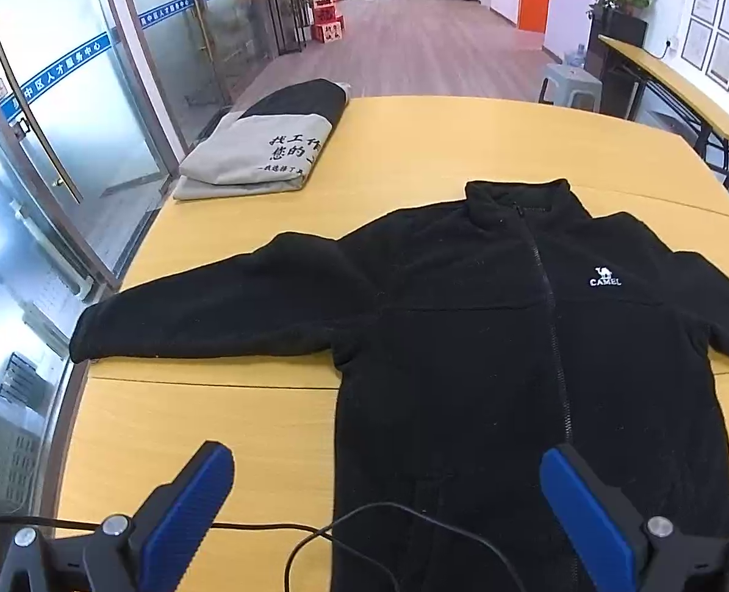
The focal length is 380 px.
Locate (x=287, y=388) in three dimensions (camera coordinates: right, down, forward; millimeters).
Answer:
(-90, 105, 419)

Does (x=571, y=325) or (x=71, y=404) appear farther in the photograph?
(x=71, y=404)

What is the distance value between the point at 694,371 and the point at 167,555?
22.27 inches

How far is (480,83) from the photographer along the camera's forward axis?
8.679 feet

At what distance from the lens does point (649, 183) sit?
24.16 inches

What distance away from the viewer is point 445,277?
484 millimetres

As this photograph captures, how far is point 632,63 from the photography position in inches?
65.28

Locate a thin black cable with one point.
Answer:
[353, 579]

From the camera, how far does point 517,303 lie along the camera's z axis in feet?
1.47

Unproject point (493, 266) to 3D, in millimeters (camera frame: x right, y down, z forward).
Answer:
(175, -43, 489)

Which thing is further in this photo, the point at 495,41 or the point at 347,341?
the point at 495,41

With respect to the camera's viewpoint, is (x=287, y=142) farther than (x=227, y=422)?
Yes

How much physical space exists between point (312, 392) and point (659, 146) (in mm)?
1051

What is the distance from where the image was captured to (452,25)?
397.1cm

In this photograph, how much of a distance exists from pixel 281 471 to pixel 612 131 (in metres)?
1.03

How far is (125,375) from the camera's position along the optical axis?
452mm

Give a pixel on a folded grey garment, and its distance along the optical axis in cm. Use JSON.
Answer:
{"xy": [255, 153], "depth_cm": 66.7}

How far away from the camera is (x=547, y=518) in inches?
11.45

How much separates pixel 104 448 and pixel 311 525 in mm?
313
